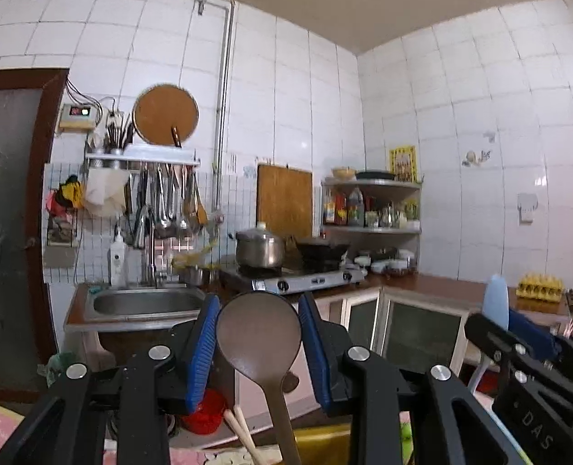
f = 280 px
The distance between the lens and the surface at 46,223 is 38.7 in.
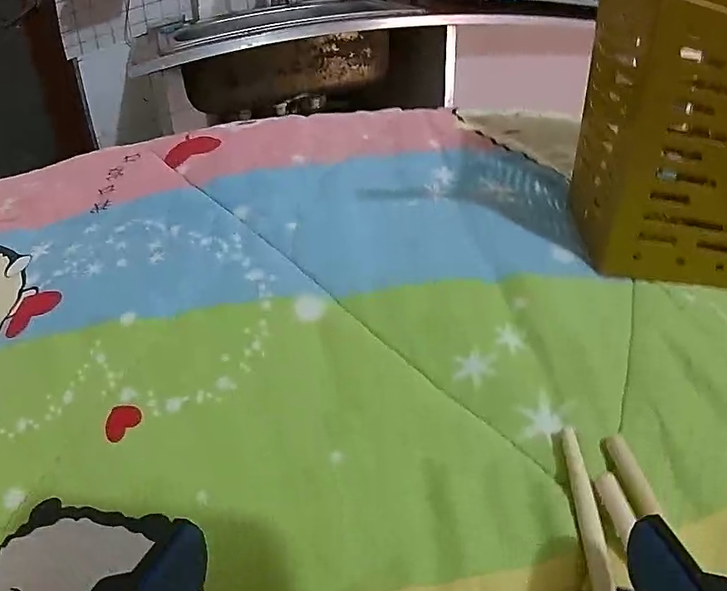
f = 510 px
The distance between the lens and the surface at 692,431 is 5.5 in.
